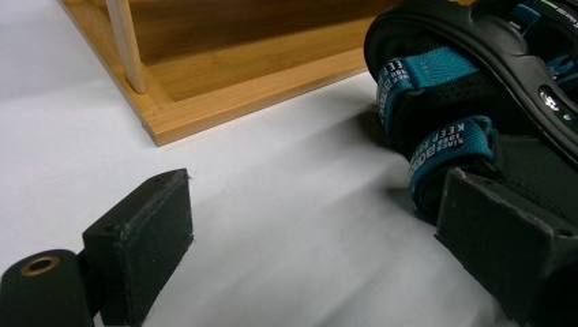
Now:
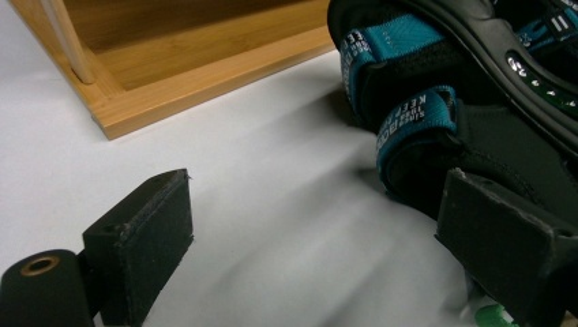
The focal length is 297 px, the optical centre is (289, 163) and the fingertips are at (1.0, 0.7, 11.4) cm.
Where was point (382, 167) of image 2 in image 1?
[415, 188]
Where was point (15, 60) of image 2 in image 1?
[75, 68]
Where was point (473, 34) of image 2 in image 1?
[508, 69]
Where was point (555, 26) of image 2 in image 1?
out of view
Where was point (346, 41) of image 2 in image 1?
[387, 68]
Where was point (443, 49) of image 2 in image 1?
[478, 81]
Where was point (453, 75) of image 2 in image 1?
[487, 106]
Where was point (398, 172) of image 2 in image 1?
[432, 194]
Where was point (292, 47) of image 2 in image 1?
[326, 67]
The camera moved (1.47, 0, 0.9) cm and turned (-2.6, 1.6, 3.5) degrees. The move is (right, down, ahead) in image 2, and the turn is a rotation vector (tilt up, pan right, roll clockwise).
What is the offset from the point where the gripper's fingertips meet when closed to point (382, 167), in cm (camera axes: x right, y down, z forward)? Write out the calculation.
Same point in image 1: (415, 188)
Lens distortion: small
Corrected for the turn = (415, 188) rotated by (2.6, -1.6, -3.5) degrees = (406, 167)
Parallax in x = 406 - 382 = 24 px
Pixels from centre = 406 - 289 = 117 px
Depth = (focal length · move right - pixels from centre · move ahead) / parallax = (297 · 1.47 - 117 · 0.9) / 24 = (436.59 - 105.3) / 24 = 331.29 / 24 = 13.8 cm
Right of the camera = (x - centre x) · depth / focal length = (382 - 289) · 13.8 / 297 = 4.3 cm
Down from the camera = (y - centre y) · depth / focal length = (167 - 163) · 13.8 / 297 = 0.2 cm
From the fingertips = (right, down, depth) - fingertips = (4.3, 0.2, 13.8) - (1.0, 0.7, 11.4) = (3.3, -0.5, 2.4) cm
Between the fingers? no
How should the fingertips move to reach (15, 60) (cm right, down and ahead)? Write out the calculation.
Same point in image 1: (75, 68)
Lens distortion: small
Corrected for the turn = (75, 68) rotated by (2.6, -1.6, -3.5) degrees = (53, 65)
Parallax in x = 53 - 15 = 38 px
Pixels from centre = 53 - 289 = -236 px
Depth = (focal length · move right - pixels from centre · move ahead) / parallax = (297 · 1.47 - (-236) · 0.9) / 38 = (436.59 - (-212.4)) / 38 = 648.99 / 38 = 17.1 cm
Right of the camera = (x - centre x) · depth / focal length = (15 - 289) · 17.1 / 297 = -15.8 cm
Down from the camera = (y - centre y) · depth / focal length = (60 - 163) · 17.1 / 297 = -5.9 cm
From the fingertips = (right, down, depth) - fingertips = (-15.8, -5.9, 17.1) - (1.0, 0.7, 11.4) = (-16.8, -6.6, 5.7) cm
Between the fingers? no
